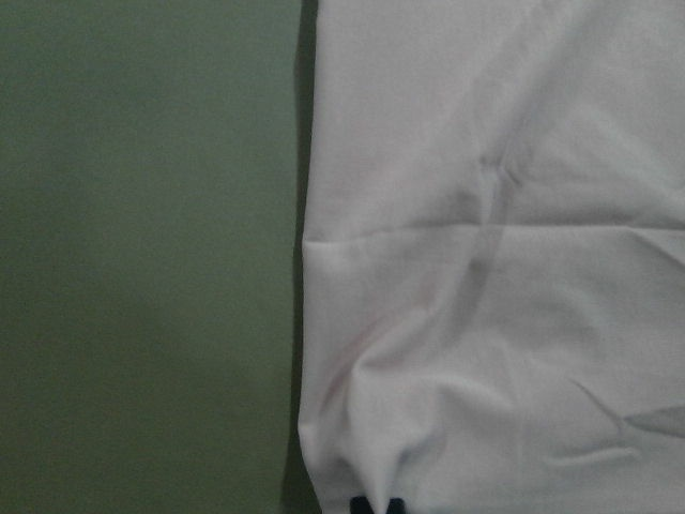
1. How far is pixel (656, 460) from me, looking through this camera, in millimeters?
That's 198 millimeters.
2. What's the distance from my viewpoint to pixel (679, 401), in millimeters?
Looks like 202 millimeters.
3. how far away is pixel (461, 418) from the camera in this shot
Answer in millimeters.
Somewhere near 182 millimeters.
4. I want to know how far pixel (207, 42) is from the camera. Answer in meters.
Its depth is about 0.186 meters.
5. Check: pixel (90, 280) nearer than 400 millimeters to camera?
Yes
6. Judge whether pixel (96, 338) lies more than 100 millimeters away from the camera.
Yes
